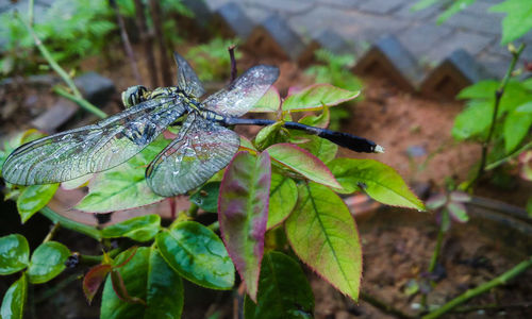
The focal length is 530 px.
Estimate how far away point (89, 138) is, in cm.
16.3
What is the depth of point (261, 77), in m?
0.186
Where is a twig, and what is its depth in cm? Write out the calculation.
Location: (496, 113)
Endpoints: (470, 187), (521, 44)
Span in pixels = √((521 - 470)² + (187 - 44)²) = 152 px
True span ≈ 6.6 cm
Distance = focal length · true span / span in pixels = 530 · 6.6 / 152 = 23.0 cm
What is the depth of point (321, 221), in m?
0.159
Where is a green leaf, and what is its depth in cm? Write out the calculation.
Location: (246, 214)
Endpoints: (246, 152), (251, 298)
Span in pixels = √((251 - 246)² + (298 - 152)²) = 146 px
True span ≈ 3.8 cm
Distance = focal length · true span / span in pixels = 530 · 3.8 / 146 = 13.8 cm
